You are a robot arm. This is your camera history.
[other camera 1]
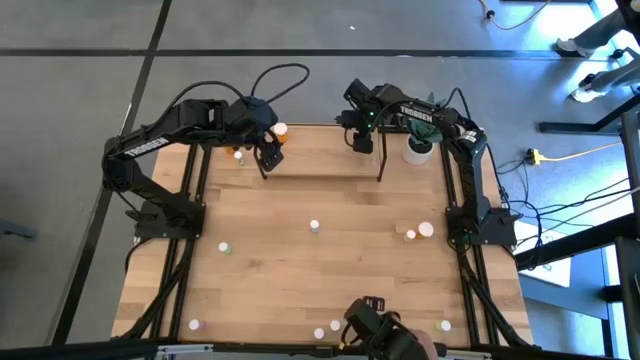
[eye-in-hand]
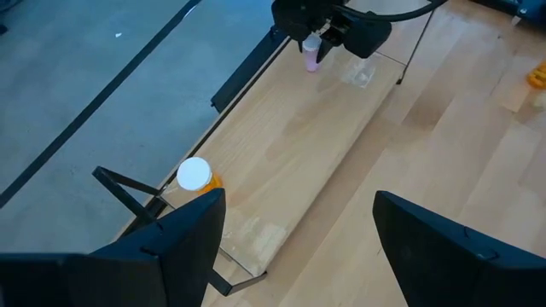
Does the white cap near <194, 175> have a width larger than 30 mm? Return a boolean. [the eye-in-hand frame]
true
